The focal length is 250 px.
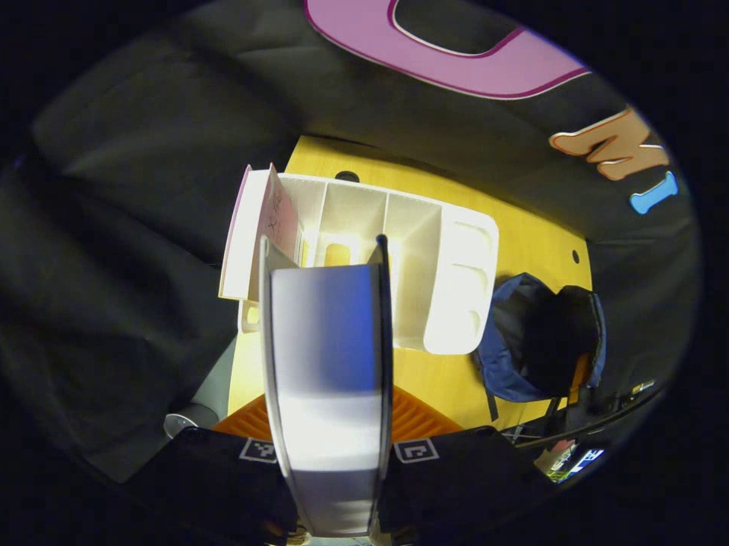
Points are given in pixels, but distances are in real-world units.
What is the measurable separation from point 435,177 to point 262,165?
16.51 inches

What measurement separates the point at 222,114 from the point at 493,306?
0.694 m

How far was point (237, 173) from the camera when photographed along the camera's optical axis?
45.0cm

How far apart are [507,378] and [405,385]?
0.259 m

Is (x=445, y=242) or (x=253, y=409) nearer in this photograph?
(x=253, y=409)

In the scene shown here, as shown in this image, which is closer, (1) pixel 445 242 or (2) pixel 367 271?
(2) pixel 367 271

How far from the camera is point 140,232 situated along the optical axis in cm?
33.1

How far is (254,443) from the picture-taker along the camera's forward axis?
2.55 inches

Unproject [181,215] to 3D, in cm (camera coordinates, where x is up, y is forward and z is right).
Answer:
(15.2, 42.2, -40.7)

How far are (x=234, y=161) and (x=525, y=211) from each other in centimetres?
79.7

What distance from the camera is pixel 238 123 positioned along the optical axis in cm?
32.4

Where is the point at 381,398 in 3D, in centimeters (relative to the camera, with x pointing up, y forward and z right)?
(-4.8, 7.2, 0.7)

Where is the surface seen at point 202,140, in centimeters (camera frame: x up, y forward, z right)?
(27.9, 30.5, -28.3)

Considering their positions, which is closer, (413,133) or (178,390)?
(413,133)

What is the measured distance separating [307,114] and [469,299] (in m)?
0.454

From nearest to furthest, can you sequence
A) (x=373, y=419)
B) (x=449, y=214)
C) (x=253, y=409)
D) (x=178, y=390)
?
(x=373, y=419) < (x=253, y=409) < (x=449, y=214) < (x=178, y=390)

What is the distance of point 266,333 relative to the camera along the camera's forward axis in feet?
0.232

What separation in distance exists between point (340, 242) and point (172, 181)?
374 mm

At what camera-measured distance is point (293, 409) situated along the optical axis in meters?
0.068

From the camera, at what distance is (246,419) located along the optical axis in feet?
0.271

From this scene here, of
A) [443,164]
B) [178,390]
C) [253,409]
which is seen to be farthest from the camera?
[178,390]

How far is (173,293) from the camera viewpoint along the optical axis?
0.494m

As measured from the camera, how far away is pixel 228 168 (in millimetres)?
421
